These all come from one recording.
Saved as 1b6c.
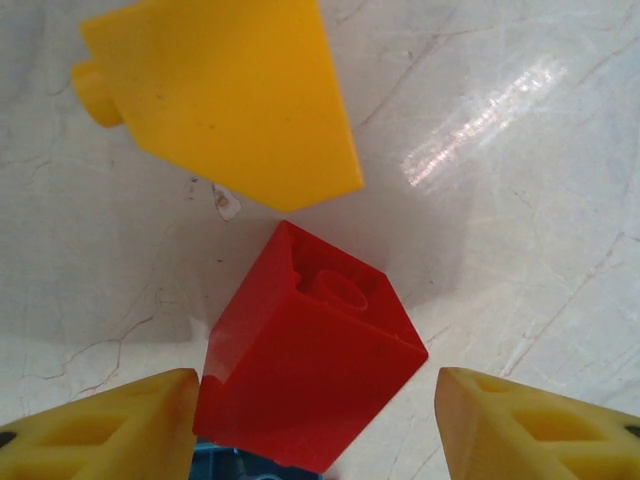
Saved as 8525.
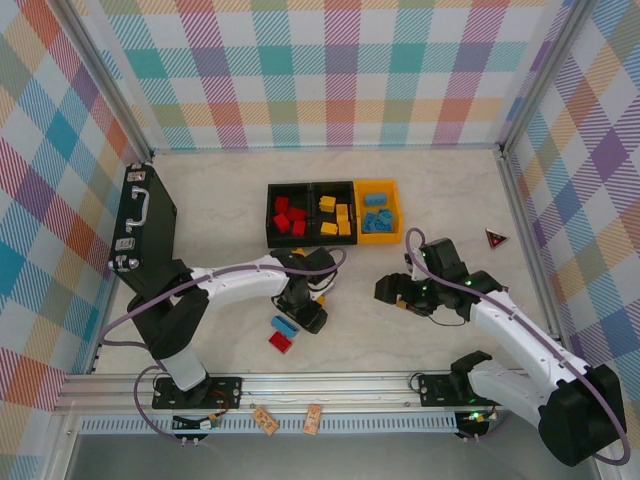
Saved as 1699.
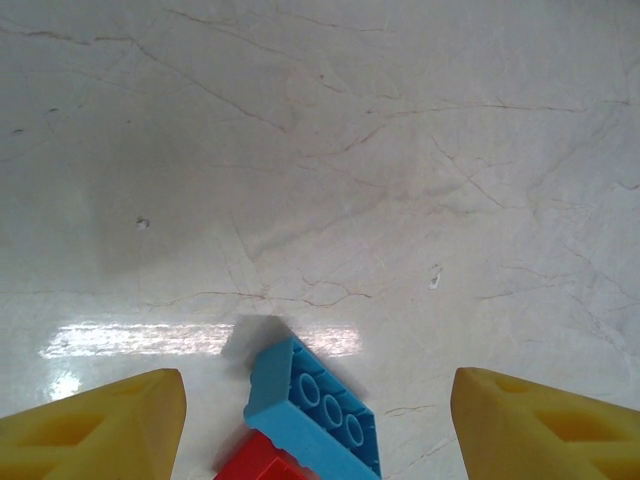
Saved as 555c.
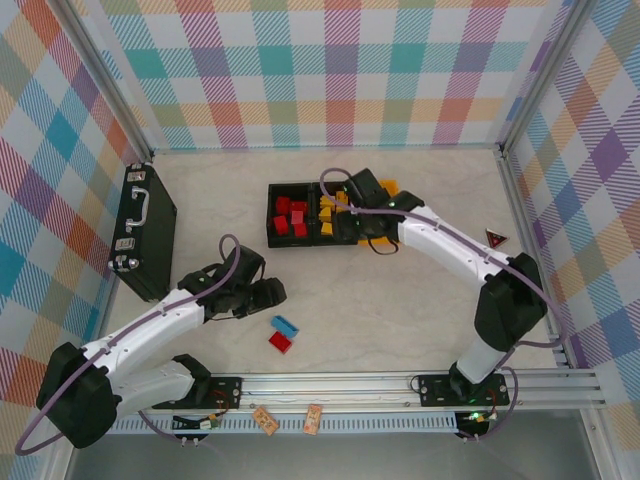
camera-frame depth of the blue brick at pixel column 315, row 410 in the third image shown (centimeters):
15.5
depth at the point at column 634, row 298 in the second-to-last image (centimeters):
26.9
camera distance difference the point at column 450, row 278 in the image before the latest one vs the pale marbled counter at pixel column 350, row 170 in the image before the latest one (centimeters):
3.4
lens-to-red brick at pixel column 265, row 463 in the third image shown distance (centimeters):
15.2
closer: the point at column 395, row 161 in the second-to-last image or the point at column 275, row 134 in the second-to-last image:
point at column 275, row 134 in the second-to-last image
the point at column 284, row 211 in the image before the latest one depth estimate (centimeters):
15.8
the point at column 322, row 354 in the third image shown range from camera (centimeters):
17.9
